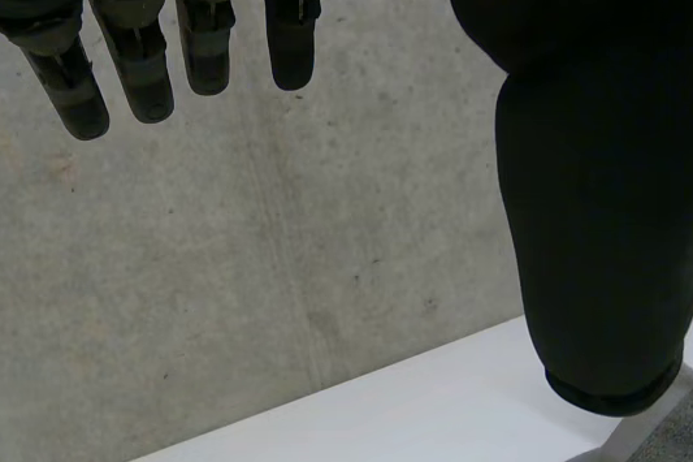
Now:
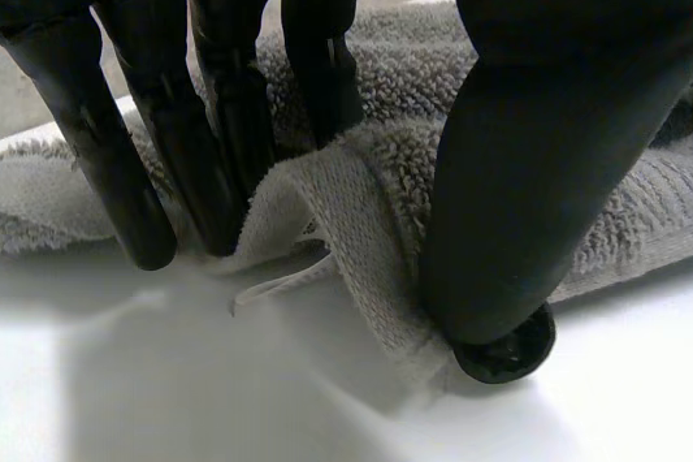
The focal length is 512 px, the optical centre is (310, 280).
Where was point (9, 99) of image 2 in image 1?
[200, 410]
